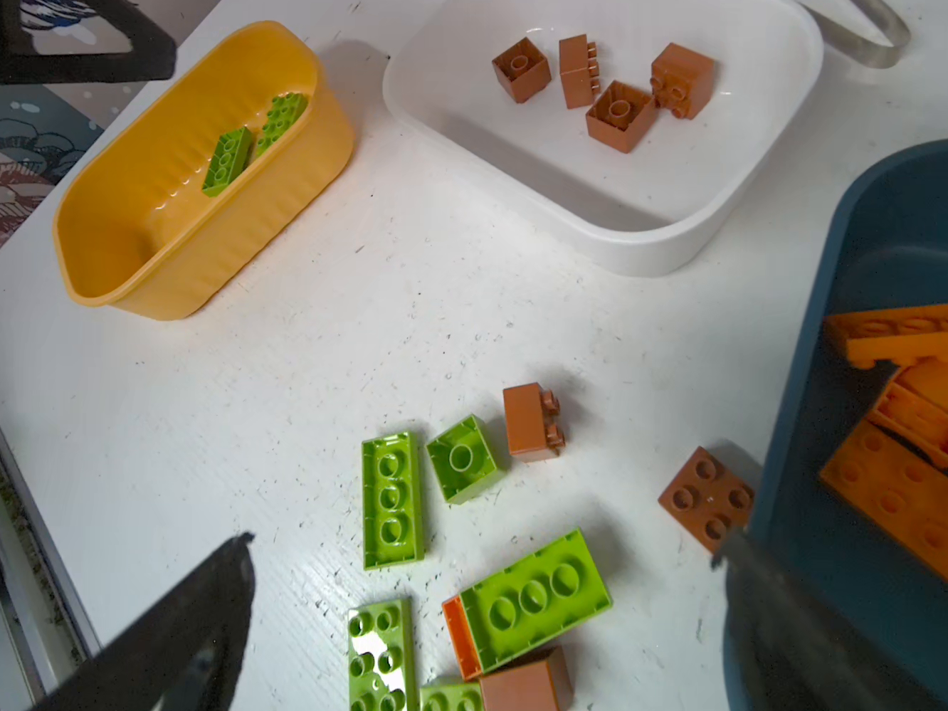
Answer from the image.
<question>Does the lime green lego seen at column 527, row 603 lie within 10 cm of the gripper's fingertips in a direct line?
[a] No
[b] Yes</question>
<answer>a</answer>
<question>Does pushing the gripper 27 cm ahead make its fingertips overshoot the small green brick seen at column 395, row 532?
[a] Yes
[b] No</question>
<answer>a</answer>
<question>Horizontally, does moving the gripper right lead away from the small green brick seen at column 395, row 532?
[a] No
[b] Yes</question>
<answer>b</answer>
